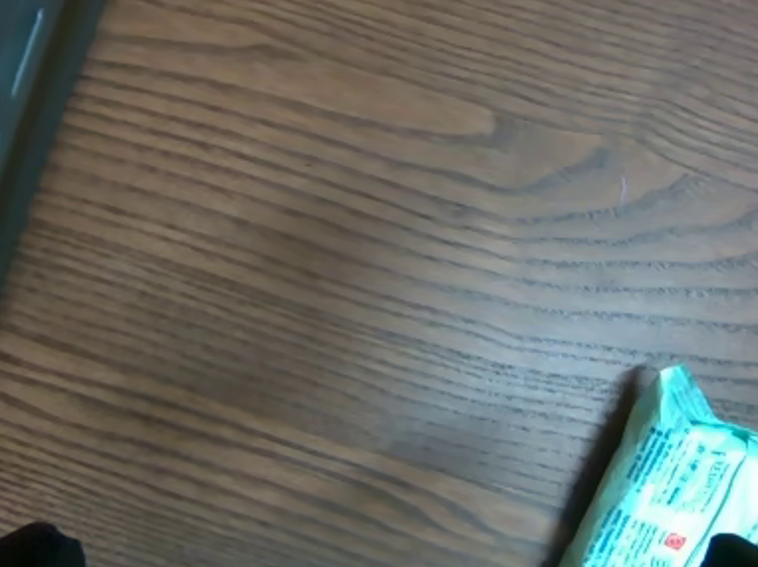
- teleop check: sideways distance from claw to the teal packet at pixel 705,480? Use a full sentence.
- Relative to the jaws, the side-to-side position of the teal packet at pixel 705,480 is 3.6 inches right.
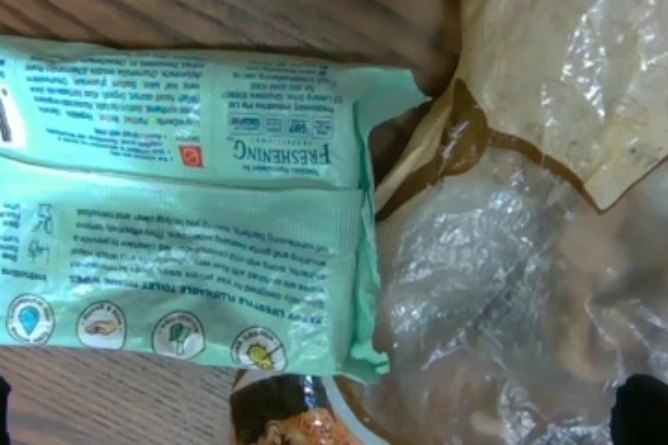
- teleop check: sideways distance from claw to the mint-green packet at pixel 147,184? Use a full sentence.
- Relative to the jaws, the side-to-side position of the mint-green packet at pixel 147,184 is 1.6 inches left.
